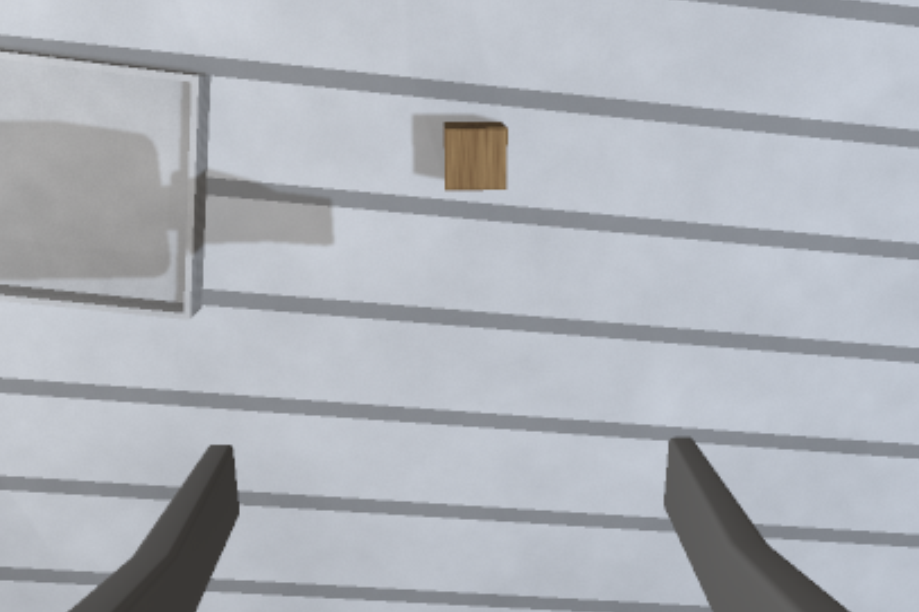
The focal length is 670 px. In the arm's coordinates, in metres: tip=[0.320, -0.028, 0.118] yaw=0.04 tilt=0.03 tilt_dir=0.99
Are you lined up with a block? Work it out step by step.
Block: pixel (475, 156)
Spot straight below the gripper: (445, 252)
Error right in the picture ~ 0.012 m
Error up in the picture ~ 0.044 m
Picture right, in the arm's axes = (cos(yaw), sin(yaw)) = (cos(0.04), sin(0.04)) = (0.999, 0.040)
Picture up, in the arm's axes = (-sin(yaw), cos(yaw)) = (-0.040, 0.999)
Move = error right * picture right + error up * picture up = 0.012 * (0.999, 0.040) + 0.044 * (-0.040, 0.999) = (0.010, 0.044) m
Goal = tip + move = (0.320, -0.028) + (0.010, 0.044) = (0.330, 0.016) m
Distance to move = sqrt(0.010**2 + 0.044**2) = 0.045 m
Lined up (within 0.02 m)? 0.045 >= 0.02, so no
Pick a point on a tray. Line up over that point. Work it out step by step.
Tray: pixel (84, 181)
Spot straight below the gripper: (445, 252)
Error right in the picture ~ -0.141 m
Error up in the picture ~ 0.032 m
Picture right, in the arm's axes = (cos(yaw), sin(yaw)) = (cos(0.04), sin(0.04)) = (0.999, 0.040)
Picture up, in the arm's axes = (-sin(yaw), cos(yaw)) = (-0.040, 0.999)
Move = error right * picture right + error up * picture up = -0.141 * (0.999, 0.040) + 0.032 * (-0.040, 0.999) = (-0.142, 0.026) m
Goal = tip + move = (0.320, -0.028) + (-0.142, 0.026) = (0.178, -0.002) m
Distance to move = sqrt((-0.142)**2 + 0.026**2) = 0.144 m
Lined up to begin with (within 0.02 m)? 0.144 >= 0.02, so no
